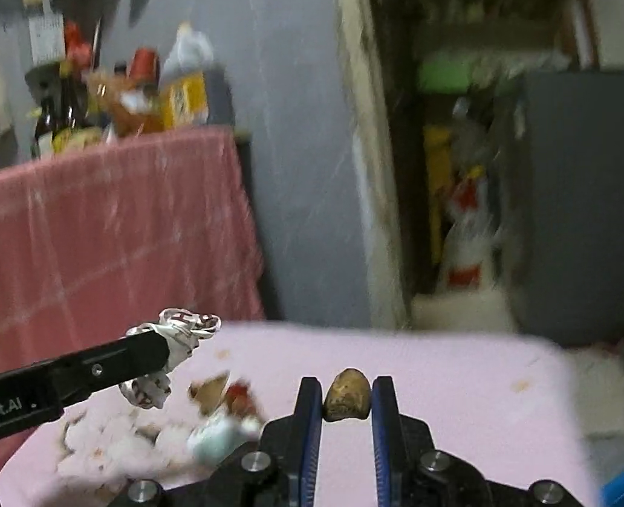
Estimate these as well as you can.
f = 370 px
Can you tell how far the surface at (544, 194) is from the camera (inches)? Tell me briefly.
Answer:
33.2in.
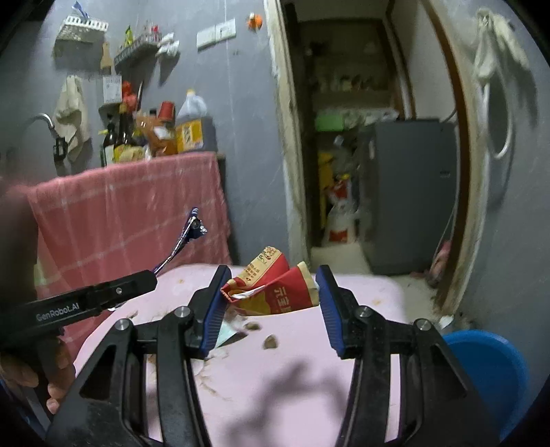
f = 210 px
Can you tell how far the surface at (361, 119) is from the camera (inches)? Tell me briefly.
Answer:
61.3in.
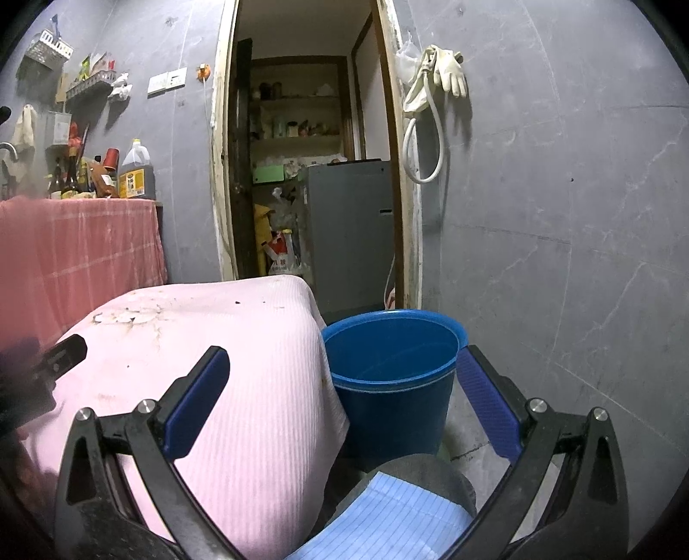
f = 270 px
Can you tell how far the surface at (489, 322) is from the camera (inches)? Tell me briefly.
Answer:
29.6in.
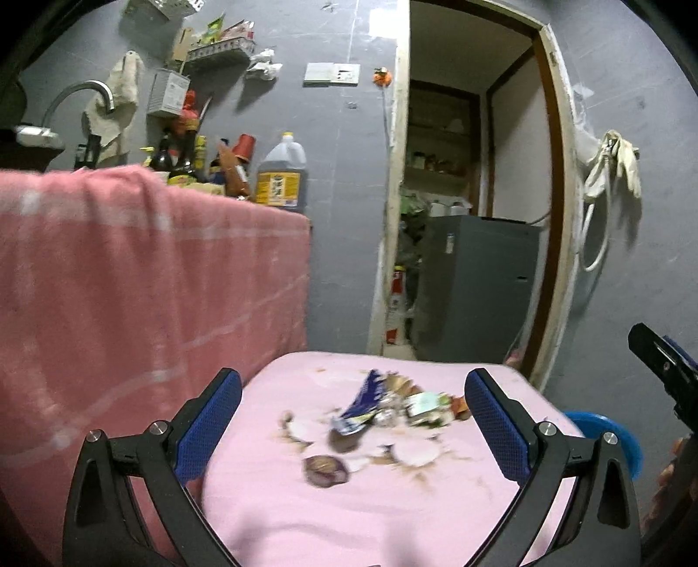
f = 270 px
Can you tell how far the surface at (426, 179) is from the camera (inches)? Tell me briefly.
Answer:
75.8in.
